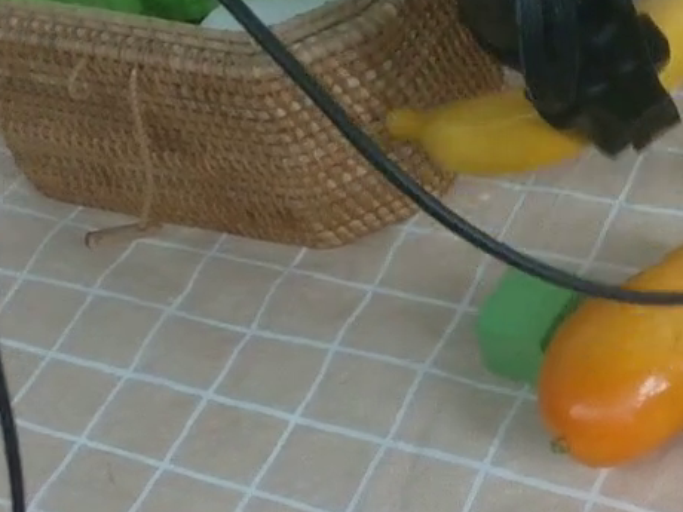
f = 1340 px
So how far away from us is the spot at (70, 367) in this picture? (in cm) A rough figure will do. Write numbers in words. Sixty-seven centimetres.
how far away is the spot at (27, 441) from the camera in this shot
(in cm) A rough figure will do. Write numbers in words. Sixty-four centimetres.
When you look at this picture and think about how far things are from the camera, which would you say is nearer, the spot at (651, 27) or the spot at (43, 153)? The spot at (651, 27).
100 centimetres — is the spot at (428, 12) closer than that to the camera? True or false? True.
How far back from the lens is the spot at (168, 327)? (in cm) A rough figure will do. Write numbers in words. Sixty-seven centimetres.
I want to know how far the spot at (143, 163) is from the camera. (in cm) A rough figure will do. Write numbers in words. Sixty-nine centimetres.
